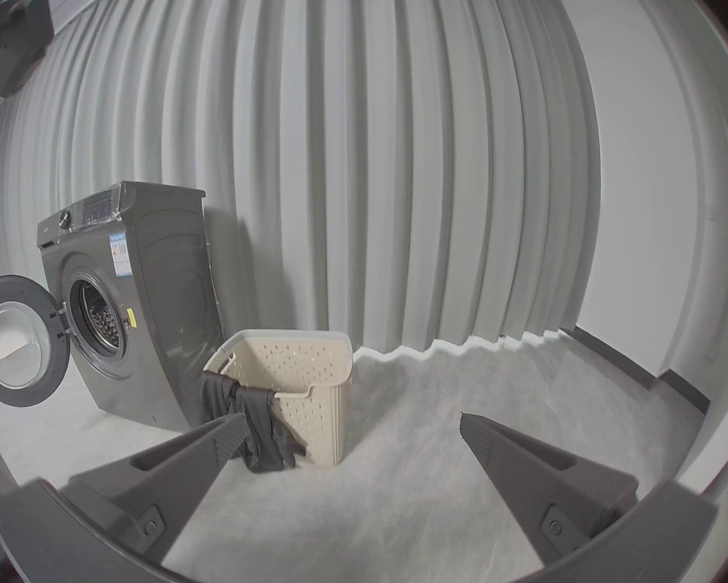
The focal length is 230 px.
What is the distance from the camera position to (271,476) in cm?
53.2

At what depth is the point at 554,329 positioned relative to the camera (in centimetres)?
127.4

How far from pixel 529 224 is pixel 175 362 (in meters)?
1.65

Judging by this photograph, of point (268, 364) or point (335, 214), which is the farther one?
point (335, 214)

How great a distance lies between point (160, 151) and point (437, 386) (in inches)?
70.06

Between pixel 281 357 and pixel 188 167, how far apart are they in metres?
0.98

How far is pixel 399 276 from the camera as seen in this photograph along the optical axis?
3.524 feet

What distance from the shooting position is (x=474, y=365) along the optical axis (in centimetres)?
111.4

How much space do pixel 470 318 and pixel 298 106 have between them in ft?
4.36

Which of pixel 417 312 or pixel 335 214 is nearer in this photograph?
pixel 335 214

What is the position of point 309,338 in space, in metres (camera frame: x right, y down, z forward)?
(-0.176, 0.152, 0.713)

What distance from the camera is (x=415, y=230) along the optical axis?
3.456 ft

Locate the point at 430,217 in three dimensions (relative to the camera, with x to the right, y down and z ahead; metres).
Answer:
(0.306, -0.340, 1.011)

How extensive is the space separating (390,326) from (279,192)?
0.83 m

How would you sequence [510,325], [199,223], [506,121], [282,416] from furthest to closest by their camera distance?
[510,325]
[506,121]
[199,223]
[282,416]

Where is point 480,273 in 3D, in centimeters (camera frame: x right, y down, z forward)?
(60.2, -9.7, 111.7)

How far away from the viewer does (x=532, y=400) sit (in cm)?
83.1

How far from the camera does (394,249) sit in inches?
40.36

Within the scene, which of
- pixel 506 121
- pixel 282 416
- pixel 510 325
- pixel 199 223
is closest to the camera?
pixel 282 416

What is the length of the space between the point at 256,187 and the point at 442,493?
1289 mm

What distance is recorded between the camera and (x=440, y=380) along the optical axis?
101.3 centimetres

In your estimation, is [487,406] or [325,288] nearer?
[487,406]

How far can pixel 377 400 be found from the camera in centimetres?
89.4
